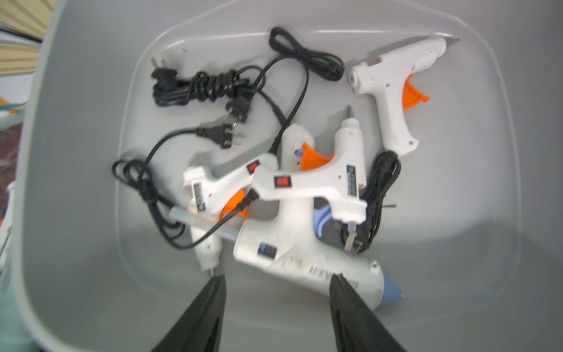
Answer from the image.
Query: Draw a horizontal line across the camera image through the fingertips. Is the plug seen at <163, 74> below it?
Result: no
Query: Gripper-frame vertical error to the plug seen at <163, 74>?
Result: 0.081 m up
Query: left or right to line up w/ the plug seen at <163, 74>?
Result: left
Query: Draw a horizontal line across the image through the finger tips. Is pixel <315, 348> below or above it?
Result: below
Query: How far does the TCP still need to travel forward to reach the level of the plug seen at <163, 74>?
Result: around 0.195 m
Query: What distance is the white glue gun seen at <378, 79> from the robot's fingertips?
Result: around 0.220 m
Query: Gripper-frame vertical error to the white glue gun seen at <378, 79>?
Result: 0.076 m up
